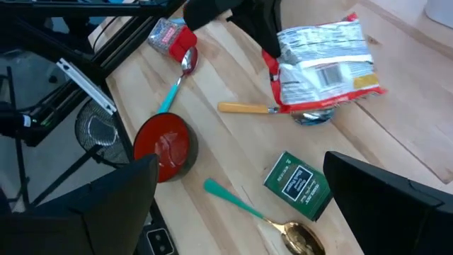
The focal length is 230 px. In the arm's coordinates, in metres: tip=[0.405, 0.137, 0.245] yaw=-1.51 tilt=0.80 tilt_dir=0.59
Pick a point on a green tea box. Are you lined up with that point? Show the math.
Green tea box: pixel (296, 183)
Spot straight below the gripper: (311, 185)
Gap right in the picture ≈ -0.019 m
Gap up in the picture ≈ 0.004 m
Picture right, in the arm's axes = (cos(yaw), sin(yaw)) = (cos(-1.51), sin(-1.51)) = (0.061, -0.998)
Picture up, in the arm's axes = (-sin(yaw), cos(yaw)) = (0.998, 0.061)
Move = gap right * picture right + gap up * picture up = -0.019 * (0.061, -0.998) + 0.004 * (0.998, 0.061) = (0.003, 0.019) m
New position = tip + move = (0.405, 0.137) + (0.003, 0.019) = (0.408, 0.156) m
Distance to move = sqrt(0.003^2 + 0.019^2) = 0.019 m
Lined up (within 0.02 m)? 0.019 < 0.02, so yes
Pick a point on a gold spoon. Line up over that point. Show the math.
Gold spoon: pixel (302, 244)
Spot straight below the gripper: (311, 185)
Gap right in the picture ≈ -0.019 m
Gap up in the picture ≈ -0.070 m
Picture right, in the arm's axes = (cos(yaw), sin(yaw)) = (cos(-1.51), sin(-1.51)) = (0.061, -0.998)
Picture up, in the arm's axes = (-sin(yaw), cos(yaw)) = (0.998, 0.061)
Move = gap right * picture right + gap up * picture up = -0.019 * (0.061, -0.998) + (-0.070) * (0.998, 0.061) = (-0.071, 0.015) m
New position = tip + move = (0.405, 0.137) + (-0.071, 0.015) = (0.334, 0.152) m
Distance to move = sqrt((-0.071)^2 + 0.015^2) = 0.073 m
Lined up before moving (within 0.02 m)? 0.073 >= 0.02, so no
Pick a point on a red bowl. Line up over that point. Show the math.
Red bowl: pixel (165, 138)
Spot straight below the gripper: (311, 185)
Gap right in the picture ≈ -0.228 m
Gap up in the picture ≈ 0.084 m
Picture right, in the arm's axes = (cos(yaw), sin(yaw)) = (cos(-1.51), sin(-1.51)) = (0.061, -0.998)
Picture up, in the arm's axes = (-sin(yaw), cos(yaw)) = (0.998, 0.061)
Move = gap right * picture right + gap up * picture up = -0.228 * (0.061, -0.998) + 0.084 * (0.998, 0.061) = (0.070, 0.233) m
New position = tip + move = (0.405, 0.137) + (0.070, 0.233) = (0.475, 0.370) m
Distance to move = sqrt(0.070^2 + 0.233^2) = 0.243 m
Lined up before moving (within 0.02 m)? 0.243 >= 0.02, so no
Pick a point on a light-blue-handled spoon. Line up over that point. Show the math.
Light-blue-handled spoon: pixel (189, 61)
Spot straight below the gripper: (311, 185)
Gap right in the picture ≈ -0.205 m
Gap up in the picture ≈ 0.245 m
Picture right, in the arm's axes = (cos(yaw), sin(yaw)) = (cos(-1.51), sin(-1.51)) = (0.061, -0.998)
Picture up, in the arm's axes = (-sin(yaw), cos(yaw)) = (0.998, 0.061)
Move = gap right * picture right + gap up * picture up = -0.205 * (0.061, -0.998) + 0.245 * (0.998, 0.061) = (0.232, 0.220) m
New position = tip + move = (0.405, 0.137) + (0.232, 0.220) = (0.637, 0.357) m
Distance to move = sqrt(0.232^2 + 0.220^2) = 0.320 m
Lined up before moving (within 0.02 m)? 0.320 >= 0.02, so no
